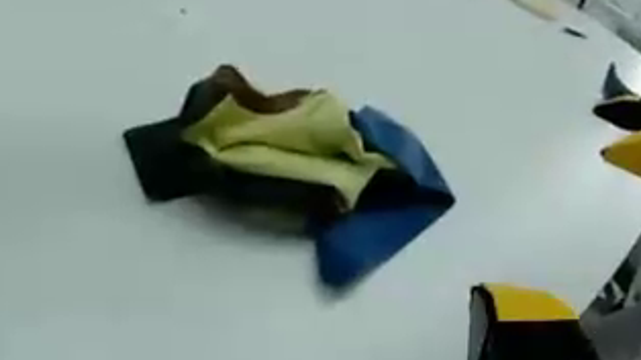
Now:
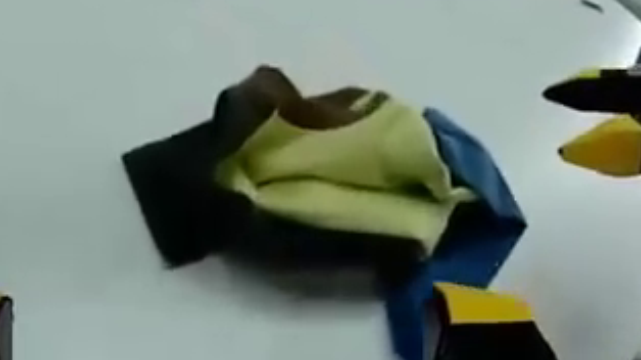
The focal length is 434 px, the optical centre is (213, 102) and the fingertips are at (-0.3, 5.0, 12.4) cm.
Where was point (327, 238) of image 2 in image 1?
[268, 183]
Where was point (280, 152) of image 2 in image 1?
[237, 127]
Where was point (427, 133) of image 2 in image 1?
[344, 113]
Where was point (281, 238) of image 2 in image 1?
[234, 184]
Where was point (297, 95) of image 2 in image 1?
[248, 86]
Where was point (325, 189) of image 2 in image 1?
[268, 151]
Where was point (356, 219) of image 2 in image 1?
[289, 171]
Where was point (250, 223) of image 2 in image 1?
[209, 169]
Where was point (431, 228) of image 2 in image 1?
[351, 183]
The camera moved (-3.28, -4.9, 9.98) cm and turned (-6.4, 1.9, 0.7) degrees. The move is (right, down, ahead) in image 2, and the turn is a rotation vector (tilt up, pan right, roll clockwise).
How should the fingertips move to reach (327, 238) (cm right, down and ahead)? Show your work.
Same point in image 1: (268, 183)
Lens distortion: small
Corrected for the turn = (268, 183) rotated by (6.4, -1.9, -0.7) degrees = (253, 133)
Shift in y = 133 - 238 = -105 px
Pixels from centre = 133 - 102 = 31 px
Depth = (focal length * move down - pixels from centre * move ahead) / shift = (434 * (-4.9) - 31 * 9.98) / (-105) = (-2126.6 - 309.38) / (-105) = -2435.98 / (-105) = 23.2 cm
Right of the camera ~ 6.5 cm
Down from the camera ~ 7.7 cm
From the fingertips = (right, down, depth) - fingertips = (6.5, 7.7, 23.2) - (-0.3, 5.0, 12.4) = (6.8, 2.7, 10.8) cm
If I closed now, would that point be between the fingertips? no
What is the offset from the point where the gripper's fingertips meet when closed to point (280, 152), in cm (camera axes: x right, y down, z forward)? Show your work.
Same point in image 1: (237, 127)
Lens distortion: small
Corrected for the turn = (237, 127) rotated by (6.4, -1.9, -0.7) degrees = (223, 78)
Shift in y = 78 - 152 = -74 px
Pixels from centre = 78 - 102 = -24 px
Depth = (focal length * move down - pixels from centre * move ahead) / shift = (434 * (-4.9) - (-24) * 9.98) / (-74) = (-2126.6 - (-239.52)) / (-74) = -1887.08 / (-74) = 25.5 cm
Right of the camera = (x - centre x) * depth / focal length = (280 - 213) * 25.5 / 434 = 3.9 cm
Down from the camera = (y - centre y) * depth / focal length = (152 - 102) * 25.5 / 434 = 2.9 cm
From the fingertips = (right, down, depth) - fingertips = (3.9, 2.9, 25.5) - (-0.3, 5.0, 12.4) = (4.2, -2.1, 13.1) cm
If I closed now, would that point be between the fingertips? no
